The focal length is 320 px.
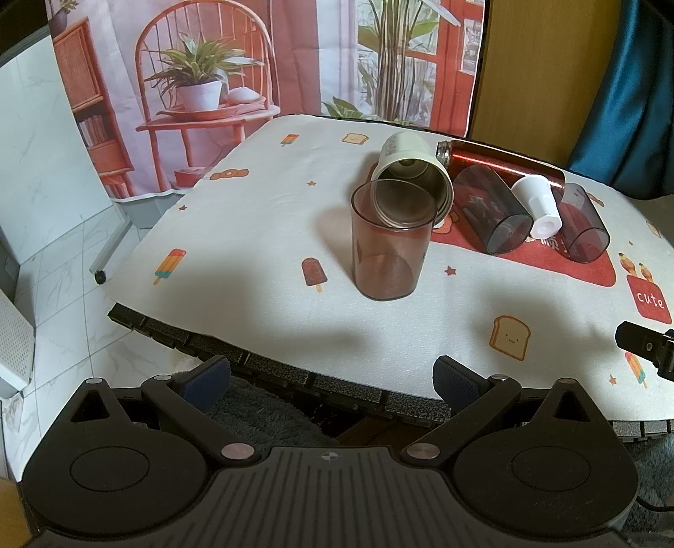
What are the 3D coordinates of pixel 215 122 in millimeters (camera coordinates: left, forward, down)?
(331, 779, -465)

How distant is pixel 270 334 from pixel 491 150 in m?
0.38

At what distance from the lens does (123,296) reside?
0.971 ft

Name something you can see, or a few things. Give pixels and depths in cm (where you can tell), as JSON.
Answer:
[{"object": "table", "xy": [253, 236], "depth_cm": 34.6}, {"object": "tiled floor", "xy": [55, 261]}, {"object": "cream cup", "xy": [415, 179]}, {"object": "small white cup", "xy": [541, 207], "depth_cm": 30.8}, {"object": "red bottle", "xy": [501, 162], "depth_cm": 36.2}, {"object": "printed backdrop", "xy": [253, 55], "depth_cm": 62.9}]

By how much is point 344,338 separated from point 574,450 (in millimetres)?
218

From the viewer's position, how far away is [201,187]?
0.42 metres

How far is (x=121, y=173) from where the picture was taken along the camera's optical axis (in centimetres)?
95.3

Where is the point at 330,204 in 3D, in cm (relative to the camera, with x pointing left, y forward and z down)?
(0.0, 38.0, -9.8)

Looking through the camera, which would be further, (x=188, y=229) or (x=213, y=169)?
(x=213, y=169)

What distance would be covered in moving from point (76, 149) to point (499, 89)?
1760mm

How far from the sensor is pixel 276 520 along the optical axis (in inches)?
1.62

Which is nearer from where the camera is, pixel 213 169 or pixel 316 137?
pixel 213 169

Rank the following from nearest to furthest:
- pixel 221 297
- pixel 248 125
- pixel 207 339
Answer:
pixel 207 339, pixel 221 297, pixel 248 125

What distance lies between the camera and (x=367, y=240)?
237 millimetres

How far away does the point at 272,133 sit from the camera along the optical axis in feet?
1.77

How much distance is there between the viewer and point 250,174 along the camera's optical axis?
0.44m

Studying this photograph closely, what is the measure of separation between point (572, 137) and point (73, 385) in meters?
1.51

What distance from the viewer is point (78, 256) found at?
1.13m
